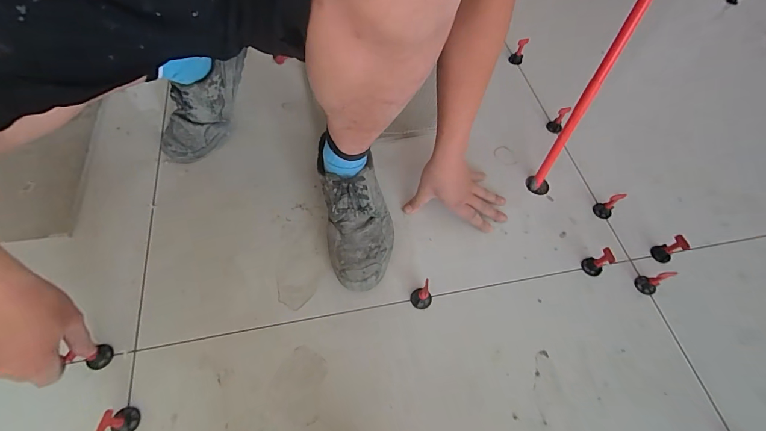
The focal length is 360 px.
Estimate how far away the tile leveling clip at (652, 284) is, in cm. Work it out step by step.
Edges: (633, 281), (677, 274)
Physical span ≈ 6.6 cm
Span in pixels = √((677 − 633)² + (281 − 274)²) = 45 px
Distance = focal length × physical span ÷ span in pixels = 360 × 6.6 ÷ 45 = 52.8 cm
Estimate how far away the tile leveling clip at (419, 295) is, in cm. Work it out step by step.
Edges: (426, 278), (426, 308)
Physical span ≈ 4.4 cm
Span in pixels = 308 − 278 = 30 px
Distance = focal length × physical span ÷ span in pixels = 360 × 4.4 ÷ 30 = 52.8 cm
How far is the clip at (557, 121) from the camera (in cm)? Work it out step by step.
Edges: (571, 107), (549, 131)
Physical span ≈ 6.4 cm
Span in pixels = √((571 − 549)² + (131 − 107)²) = 33 px
Distance = focal length × physical span ÷ span in pixels = 360 × 6.4 ÷ 33 = 69.8 cm
